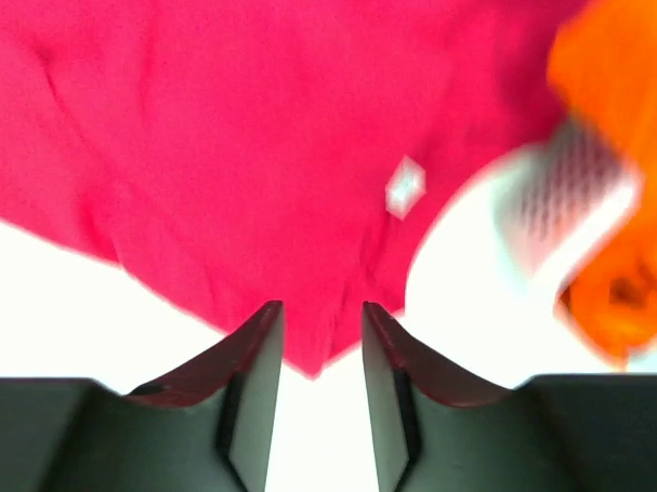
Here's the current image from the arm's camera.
Which is nearest the camera out of the point at (62, 103) and the point at (610, 371)? -> The point at (62, 103)
Does the point at (606, 297) or the point at (208, 23) sit farther from the camera? -> The point at (606, 297)
Depth to the point at (530, 465), please. (Unit: mm) -> 31 mm
Where along the depth axis is the point at (175, 187), counting from the camera in mm? -> 238 mm
I'd like the distance from the camera to the point at (313, 293). (Unit: mm) -> 290 mm
